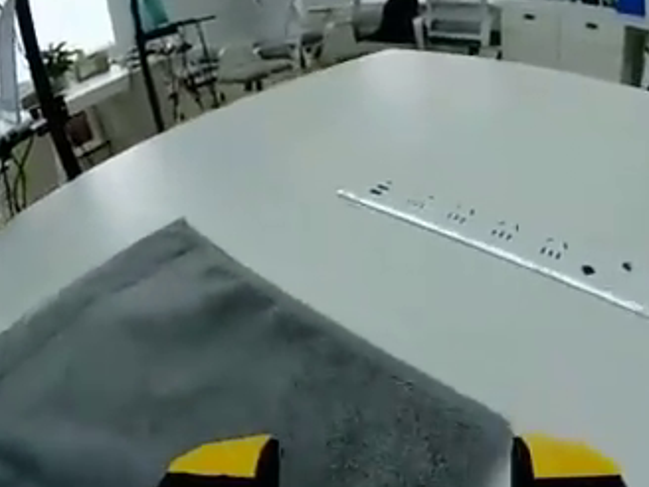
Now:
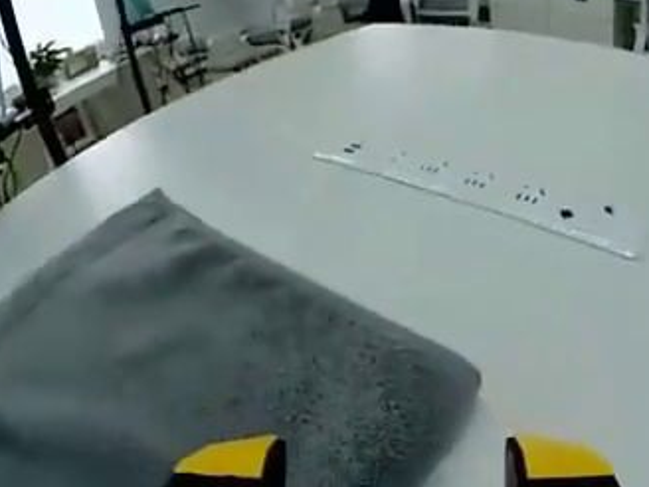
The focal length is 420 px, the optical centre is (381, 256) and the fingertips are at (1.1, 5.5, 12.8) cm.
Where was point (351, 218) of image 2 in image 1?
[382, 266]
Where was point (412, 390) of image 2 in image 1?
[450, 447]
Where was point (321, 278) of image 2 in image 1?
[360, 329]
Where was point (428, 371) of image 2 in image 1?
[465, 426]
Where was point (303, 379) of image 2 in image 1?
[347, 430]
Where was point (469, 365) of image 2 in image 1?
[503, 421]
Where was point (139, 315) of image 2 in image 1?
[171, 355]
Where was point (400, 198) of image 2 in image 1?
[428, 246]
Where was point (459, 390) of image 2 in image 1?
[492, 447]
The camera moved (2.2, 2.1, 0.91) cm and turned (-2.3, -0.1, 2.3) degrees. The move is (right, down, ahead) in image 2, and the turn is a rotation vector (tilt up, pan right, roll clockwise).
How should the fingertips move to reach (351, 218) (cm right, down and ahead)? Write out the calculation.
In image 1: (382, 266)
Lens distortion: small
Without the rotation = (382, 266) rotated by (2.3, 0.1, -2.3) degrees = (383, 249)
Parallax in x = 383 − 351 = 32 px
Pixels from centre = 383 − 381 = 2 px
Depth = (focal length × move right − pixels from centre × move ahead) ÷ parallax = (420 × 2.2 − 2 × 0.91) ÷ 32 = (924 − 1.82) ÷ 32 = 922.18 ÷ 32 = 28.8 cm
Right of the camera = (x − centre x) × depth ÷ focal length = (351 − 381) × 28.8 ÷ 420 = -2.1 cm
Down from the camera = (y − centre y) × depth ÷ focal length = (218 − 256) × 28.8 ÷ 420 = -2.6 cm
Offset = (right, down, depth) − fingertips = (-2.1, -2.6, 28.8) − (1.1, 5.5, 12.8) = (-3.2, -8.1, 16.0) cm
Would the fingertips close on that exact spot? no
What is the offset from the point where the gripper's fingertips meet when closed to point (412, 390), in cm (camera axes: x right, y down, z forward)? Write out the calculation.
In image 1: (450, 447)
Lens distortion: too large to triangulate
Depth by eye ≈ 17.3 cm
Right of the camera ≈ 1.3 cm
Down from the camera ≈ 5.8 cm
Offset = (right, down, depth) − fingertips = (1.3, 5.8, 17.3) − (1.1, 5.5, 12.8) = (0.2, 0.3, 4.5) cm
Would the fingertips close on that exact spot? no
